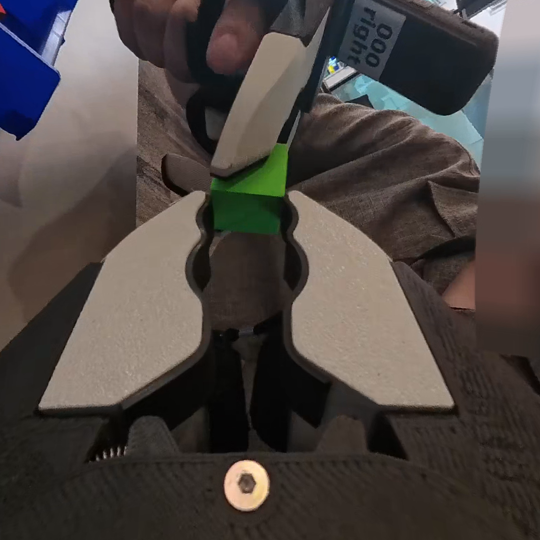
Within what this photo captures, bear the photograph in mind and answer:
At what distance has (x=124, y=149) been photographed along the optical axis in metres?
0.43

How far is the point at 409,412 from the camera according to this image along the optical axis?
67 mm

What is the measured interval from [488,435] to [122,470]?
0.05m

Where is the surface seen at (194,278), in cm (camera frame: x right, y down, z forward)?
(-1.9, 0.1, 9.3)

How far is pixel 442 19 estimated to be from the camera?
0.18 metres

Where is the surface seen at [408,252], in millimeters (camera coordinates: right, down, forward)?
(144, -23, 405)

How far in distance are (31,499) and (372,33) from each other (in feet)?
0.78

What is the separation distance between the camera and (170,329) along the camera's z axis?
77mm

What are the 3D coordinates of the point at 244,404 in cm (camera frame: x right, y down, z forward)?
(-2.4, 11.9, 36.5)

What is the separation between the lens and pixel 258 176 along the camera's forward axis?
125mm

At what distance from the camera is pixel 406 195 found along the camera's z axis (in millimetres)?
424

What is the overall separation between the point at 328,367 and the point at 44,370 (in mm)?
51

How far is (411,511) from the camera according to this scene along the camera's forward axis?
5.2 cm

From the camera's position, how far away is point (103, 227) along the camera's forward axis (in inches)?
14.02

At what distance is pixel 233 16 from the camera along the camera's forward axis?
0.13m
